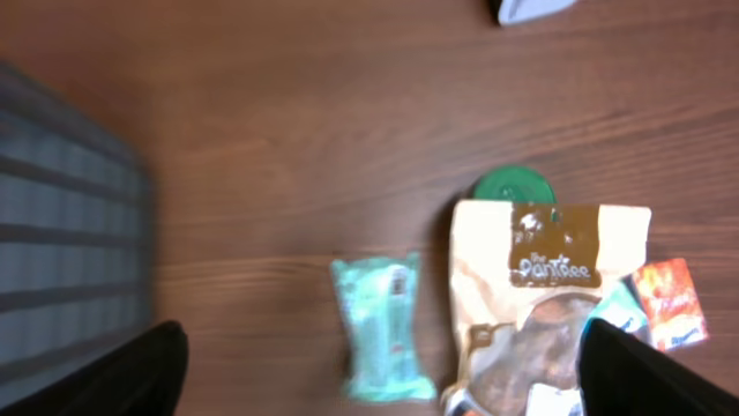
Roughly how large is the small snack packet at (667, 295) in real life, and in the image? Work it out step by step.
Real span ≈ 7.1 cm
Edges: (658, 264), (683, 345)
Span in the image = √((683 - 658)² + (345 - 264)²) = 85 px
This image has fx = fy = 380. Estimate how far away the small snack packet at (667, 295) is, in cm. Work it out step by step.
Depth = focal length × real span / span in the image = 380 × 7.1 / 85 = 31.7 cm
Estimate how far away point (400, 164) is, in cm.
38.1
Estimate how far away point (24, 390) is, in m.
0.209
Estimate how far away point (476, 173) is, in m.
0.378
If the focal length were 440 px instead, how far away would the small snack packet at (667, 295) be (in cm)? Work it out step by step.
Depth = focal length × real span / span in the image = 440 × 7.1 / 85 = 36.8 cm
